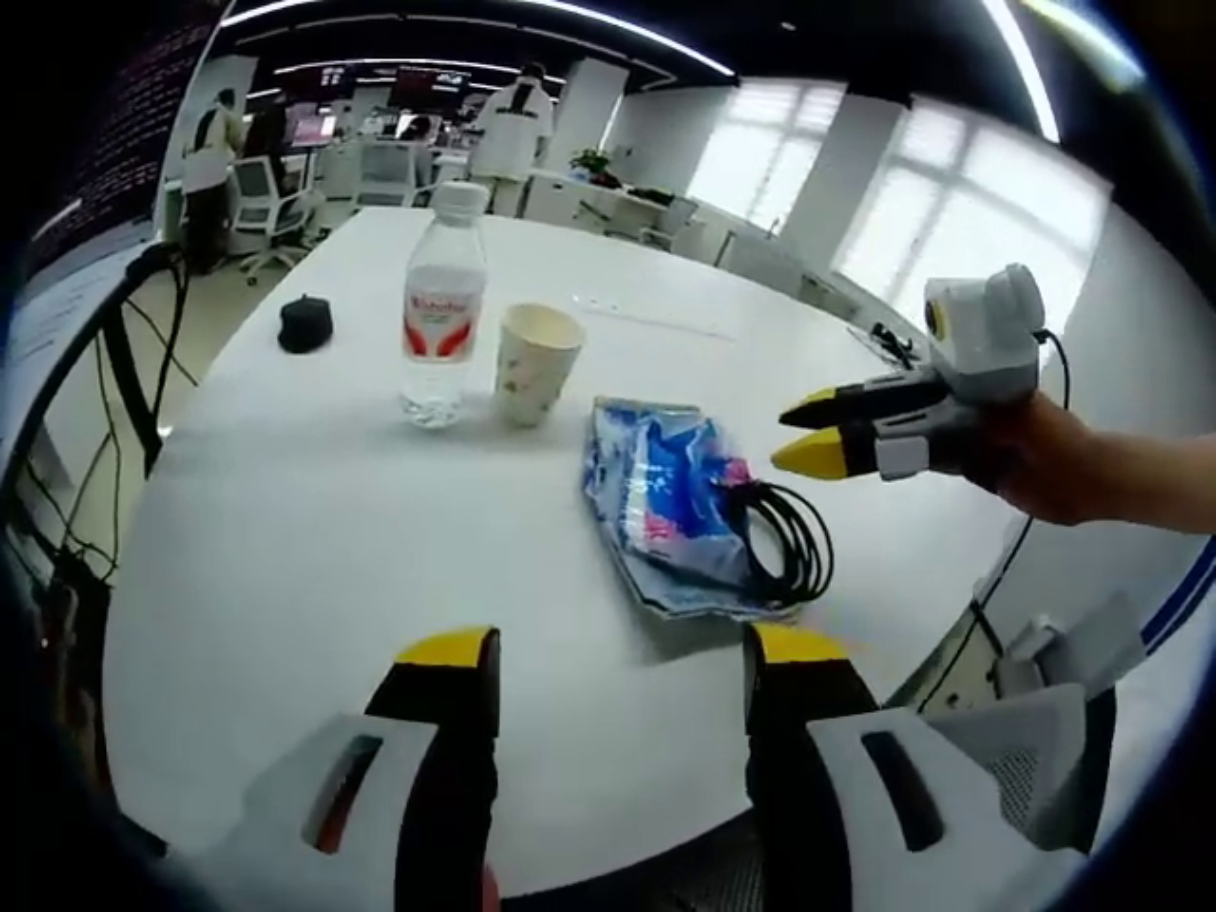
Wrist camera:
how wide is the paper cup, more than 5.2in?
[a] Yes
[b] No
[b]

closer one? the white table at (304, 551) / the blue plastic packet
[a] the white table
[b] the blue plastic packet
[a]

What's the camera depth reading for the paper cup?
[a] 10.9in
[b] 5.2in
[a]

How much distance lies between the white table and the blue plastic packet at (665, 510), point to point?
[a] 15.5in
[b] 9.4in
[b]

